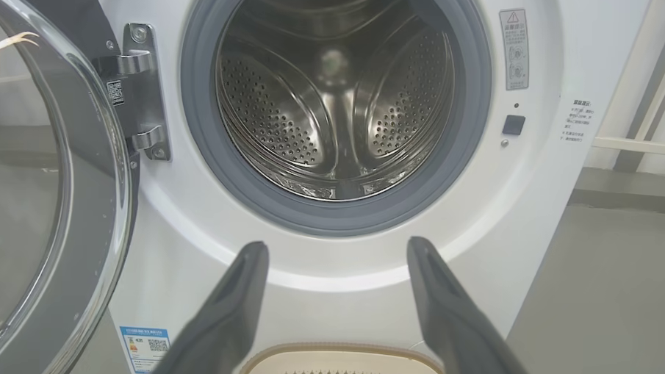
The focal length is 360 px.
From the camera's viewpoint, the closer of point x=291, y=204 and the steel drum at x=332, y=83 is point x=291, y=204.
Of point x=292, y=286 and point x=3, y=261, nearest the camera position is point x=3, y=261.
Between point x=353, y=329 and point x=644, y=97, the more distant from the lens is point x=644, y=97.
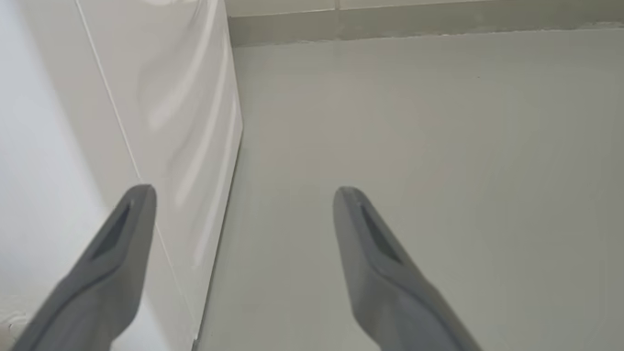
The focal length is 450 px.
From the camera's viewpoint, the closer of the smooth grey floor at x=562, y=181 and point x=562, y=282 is point x=562, y=282.
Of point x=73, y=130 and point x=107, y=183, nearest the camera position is point x=73, y=130.
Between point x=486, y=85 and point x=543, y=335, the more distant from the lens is point x=486, y=85.
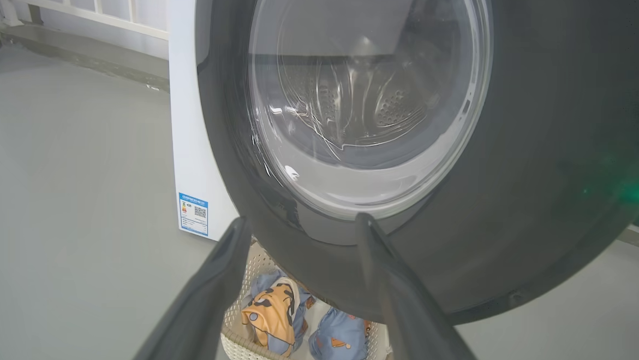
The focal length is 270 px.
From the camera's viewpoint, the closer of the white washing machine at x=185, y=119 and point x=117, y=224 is the white washing machine at x=185, y=119.
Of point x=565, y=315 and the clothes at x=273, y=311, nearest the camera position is the clothes at x=273, y=311.
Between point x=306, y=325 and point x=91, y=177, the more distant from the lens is point x=91, y=177.
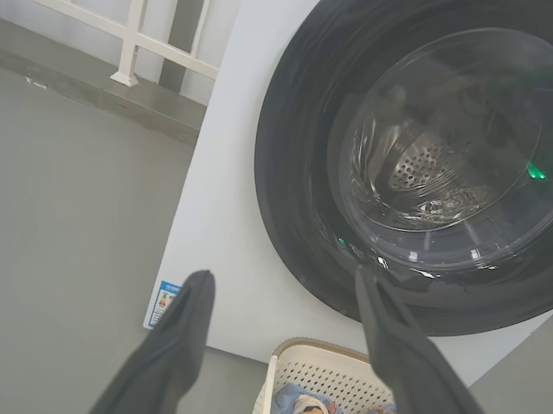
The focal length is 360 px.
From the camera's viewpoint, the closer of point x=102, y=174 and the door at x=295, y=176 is the door at x=295, y=176.
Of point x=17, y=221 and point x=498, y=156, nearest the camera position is point x=498, y=156.
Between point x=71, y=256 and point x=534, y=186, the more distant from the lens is point x=71, y=256.
